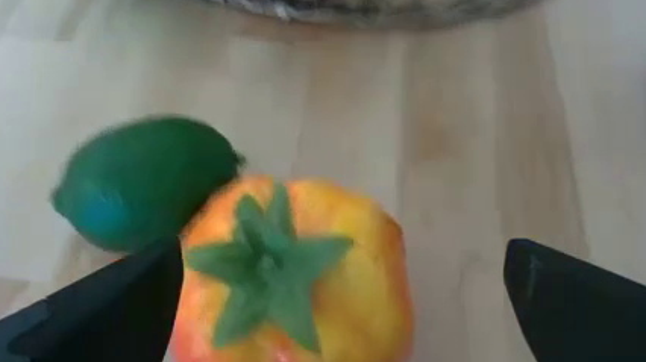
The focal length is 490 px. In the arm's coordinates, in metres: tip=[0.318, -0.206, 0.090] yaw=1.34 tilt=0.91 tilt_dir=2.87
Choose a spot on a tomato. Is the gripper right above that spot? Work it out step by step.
Tomato: at (296, 293)
Going straight down, the gripper lands at: (335, 294)
Error right in the image ≈ -0.010 m
Error up in the image ≈ -0.001 m
Image right, in the arm's axes = (cos(yaw), sin(yaw)) = (cos(1.34), sin(1.34)) = (0.229, 0.973)
Image up, in the arm's axes = (-sin(yaw), cos(yaw)) = (-0.973, 0.229)
Move = error right · image right + error up · image up = -0.010 · (0.229, 0.973) + (-0.001) · (-0.973, 0.229) = (-0.001, -0.010) m
Goal = tip + move = (0.318, -0.206) + (-0.001, -0.010) = (0.317, -0.216) m
Length of the move = √((-0.001)² + (-0.010)²) = 0.010 m
Lined up (within 0.02 m)? 0.010 < 0.02, so yes
